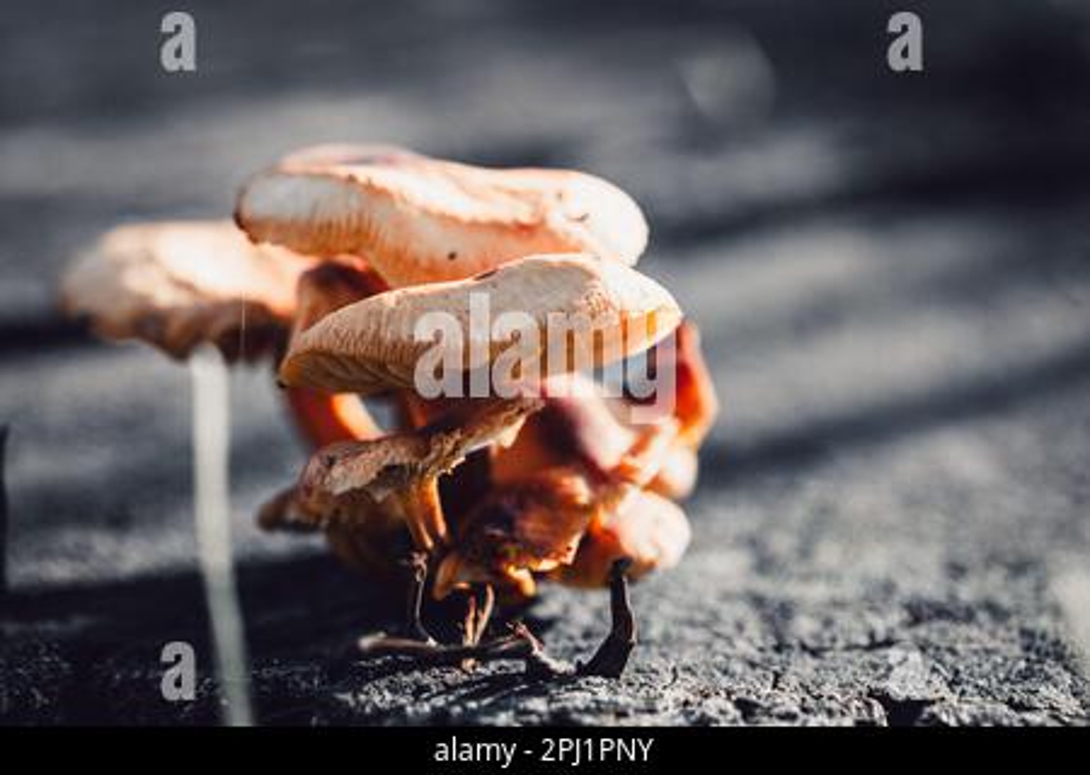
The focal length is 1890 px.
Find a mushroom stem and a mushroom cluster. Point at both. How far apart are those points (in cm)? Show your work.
Mushroom stem: at (473, 652), depth ≈ 19.4 cm
Mushroom cluster: at (456, 446), depth ≈ 18.5 cm
Gap across the image ≈ 2.1 cm
Depth gap = 19.4 - 18.5 = 0.9 cm
Straight-line distance = √(gap across the image² + depth gap²) = √(2.1² + 0.9²) = 2.3 cm
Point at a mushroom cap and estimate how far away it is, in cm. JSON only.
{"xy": [434, 214], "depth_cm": 18.8}
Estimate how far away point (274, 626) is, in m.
0.214
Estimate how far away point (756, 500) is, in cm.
26.2
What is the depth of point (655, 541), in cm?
19.9
